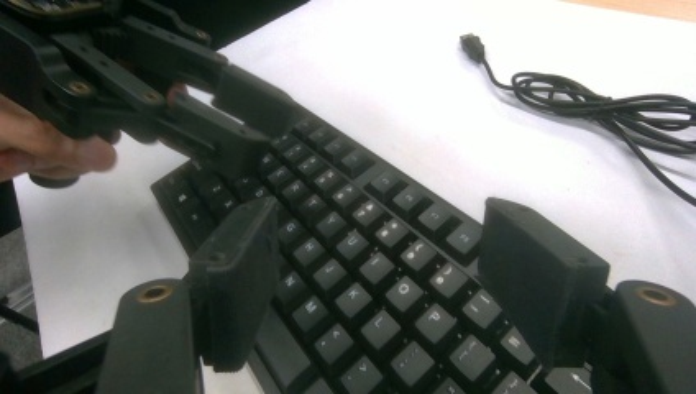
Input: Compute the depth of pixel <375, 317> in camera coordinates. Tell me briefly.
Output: Along the camera's viewing axis, pixel <375, 317> is 6.2 in out.
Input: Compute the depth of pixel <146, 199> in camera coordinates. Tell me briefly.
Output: Along the camera's viewing axis, pixel <146, 199> is 10.8 in out.
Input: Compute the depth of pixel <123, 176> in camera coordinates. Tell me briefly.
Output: Along the camera's viewing axis, pixel <123, 176> is 11.8 in out.
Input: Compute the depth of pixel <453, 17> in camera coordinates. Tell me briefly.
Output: Along the camera's viewing axis, pixel <453, 17> is 14.5 in out.
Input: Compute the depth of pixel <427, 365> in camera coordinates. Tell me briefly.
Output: Along the camera's viewing axis, pixel <427, 365> is 5.6 in out.
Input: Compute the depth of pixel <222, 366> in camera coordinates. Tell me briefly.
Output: Along the camera's viewing axis, pixel <222, 366> is 2.8 in out.
